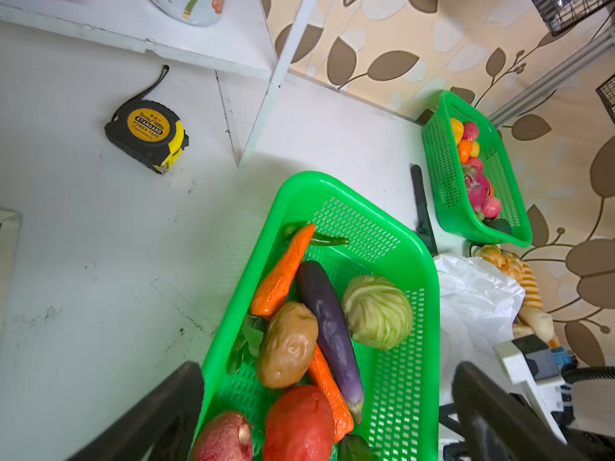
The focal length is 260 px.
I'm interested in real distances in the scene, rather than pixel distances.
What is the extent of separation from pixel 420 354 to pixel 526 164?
2.288 ft

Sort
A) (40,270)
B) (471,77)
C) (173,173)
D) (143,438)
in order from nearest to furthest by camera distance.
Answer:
(143,438) < (40,270) < (173,173) < (471,77)

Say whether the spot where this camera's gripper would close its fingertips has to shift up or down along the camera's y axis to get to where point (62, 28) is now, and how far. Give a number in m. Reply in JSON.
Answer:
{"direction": "up", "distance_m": 0.176}

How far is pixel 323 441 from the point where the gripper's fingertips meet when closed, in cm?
19.6

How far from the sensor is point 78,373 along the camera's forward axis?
24.9 centimetres

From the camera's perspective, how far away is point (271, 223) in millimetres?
276

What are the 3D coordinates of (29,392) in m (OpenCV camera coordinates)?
(-0.228, 0.125, 0.233)

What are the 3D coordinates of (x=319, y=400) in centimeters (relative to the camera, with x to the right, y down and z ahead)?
(1.3, 16.2, 26.3)

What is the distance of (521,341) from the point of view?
9.94 inches

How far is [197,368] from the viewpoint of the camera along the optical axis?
0.313ft

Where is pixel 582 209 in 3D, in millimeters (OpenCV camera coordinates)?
(691, -50, 584)

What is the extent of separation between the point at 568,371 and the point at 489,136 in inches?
26.00

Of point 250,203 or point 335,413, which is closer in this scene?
point 335,413

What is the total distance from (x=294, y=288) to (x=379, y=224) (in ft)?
0.488

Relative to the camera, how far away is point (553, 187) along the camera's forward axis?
0.636 m

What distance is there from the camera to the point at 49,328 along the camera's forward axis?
0.826 feet

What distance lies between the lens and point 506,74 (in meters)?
0.619

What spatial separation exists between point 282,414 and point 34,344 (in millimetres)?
224

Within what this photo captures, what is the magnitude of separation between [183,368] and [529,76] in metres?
0.937

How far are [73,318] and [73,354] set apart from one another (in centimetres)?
3.1

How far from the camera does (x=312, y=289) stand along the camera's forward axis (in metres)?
0.331

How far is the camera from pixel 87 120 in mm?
324

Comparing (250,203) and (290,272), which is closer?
(290,272)

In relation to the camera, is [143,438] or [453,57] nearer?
[143,438]

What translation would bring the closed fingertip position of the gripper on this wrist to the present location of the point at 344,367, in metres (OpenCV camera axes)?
(0.040, 0.110, 0.226)

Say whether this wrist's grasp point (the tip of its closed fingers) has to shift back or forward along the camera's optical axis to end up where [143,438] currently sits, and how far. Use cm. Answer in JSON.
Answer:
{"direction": "back", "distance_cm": 2.4}

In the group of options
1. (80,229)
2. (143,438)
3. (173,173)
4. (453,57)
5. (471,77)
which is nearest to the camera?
(143,438)
